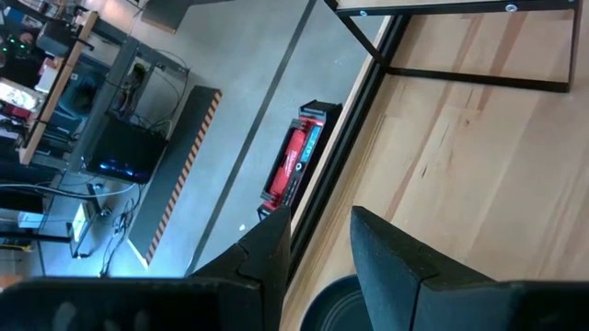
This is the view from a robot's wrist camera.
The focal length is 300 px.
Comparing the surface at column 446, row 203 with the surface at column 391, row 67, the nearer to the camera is the surface at column 446, row 203.
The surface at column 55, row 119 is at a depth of 2.45 m.
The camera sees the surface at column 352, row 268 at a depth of 0.38 m.
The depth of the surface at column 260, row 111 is 2.03 m.
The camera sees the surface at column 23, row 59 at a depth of 2.33 m.
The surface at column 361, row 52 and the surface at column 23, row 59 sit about 2.62 m from each other.
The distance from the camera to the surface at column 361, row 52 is 1.62 m.
